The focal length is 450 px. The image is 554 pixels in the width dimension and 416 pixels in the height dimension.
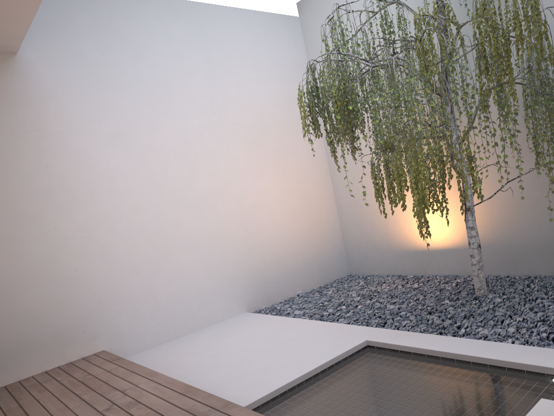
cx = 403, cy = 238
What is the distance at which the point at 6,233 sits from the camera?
11.3 feet

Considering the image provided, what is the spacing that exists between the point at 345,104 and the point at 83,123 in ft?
7.91

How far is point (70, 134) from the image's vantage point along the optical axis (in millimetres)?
3768

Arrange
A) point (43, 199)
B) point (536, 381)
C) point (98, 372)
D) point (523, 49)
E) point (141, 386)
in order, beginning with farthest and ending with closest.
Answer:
point (43, 199)
point (98, 372)
point (141, 386)
point (523, 49)
point (536, 381)

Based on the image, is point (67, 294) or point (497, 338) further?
point (67, 294)

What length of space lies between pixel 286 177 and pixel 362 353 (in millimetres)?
2826

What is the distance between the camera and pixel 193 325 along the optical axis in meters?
4.44

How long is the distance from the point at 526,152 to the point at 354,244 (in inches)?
102

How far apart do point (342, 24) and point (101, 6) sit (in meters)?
2.25

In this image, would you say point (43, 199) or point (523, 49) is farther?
point (43, 199)

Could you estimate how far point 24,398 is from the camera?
3.02 m

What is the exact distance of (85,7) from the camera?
388 cm

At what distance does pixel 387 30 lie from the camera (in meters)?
3.80

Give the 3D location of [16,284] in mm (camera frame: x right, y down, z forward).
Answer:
(-2966, 350, 3480)

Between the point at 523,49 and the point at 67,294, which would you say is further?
the point at 67,294

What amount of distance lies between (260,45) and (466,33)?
2.41 metres

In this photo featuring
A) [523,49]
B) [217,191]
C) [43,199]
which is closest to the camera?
[523,49]

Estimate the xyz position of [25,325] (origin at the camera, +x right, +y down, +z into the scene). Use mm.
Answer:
(-2918, 670, 3509)

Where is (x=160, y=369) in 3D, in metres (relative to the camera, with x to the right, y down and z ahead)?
(-1.86, 1.01, 3.50)

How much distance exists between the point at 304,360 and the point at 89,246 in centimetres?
225

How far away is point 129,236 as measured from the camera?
406cm

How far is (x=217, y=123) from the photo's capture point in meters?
4.69

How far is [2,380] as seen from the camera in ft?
11.2
